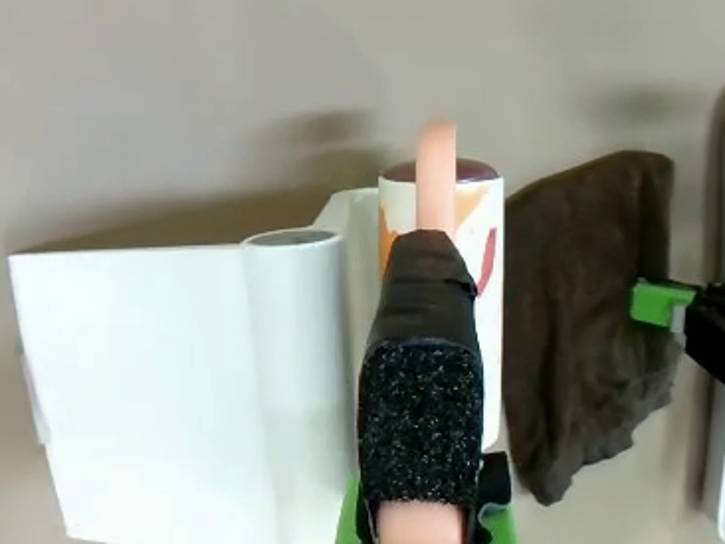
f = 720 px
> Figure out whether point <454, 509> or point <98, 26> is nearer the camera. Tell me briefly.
point <454, 509>
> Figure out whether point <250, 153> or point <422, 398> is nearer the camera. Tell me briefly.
point <422, 398>
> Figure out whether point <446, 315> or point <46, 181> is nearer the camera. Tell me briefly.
point <446, 315>
